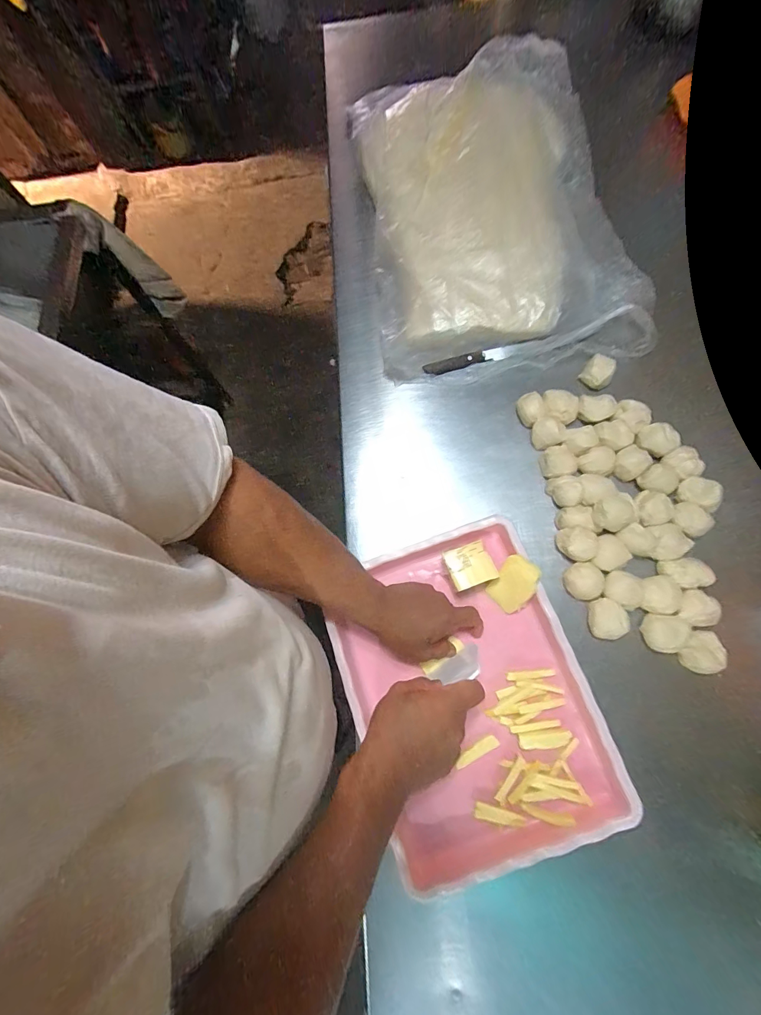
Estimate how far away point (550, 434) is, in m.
0.536
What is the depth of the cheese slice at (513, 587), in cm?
49.8
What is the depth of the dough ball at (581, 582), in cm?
50.6
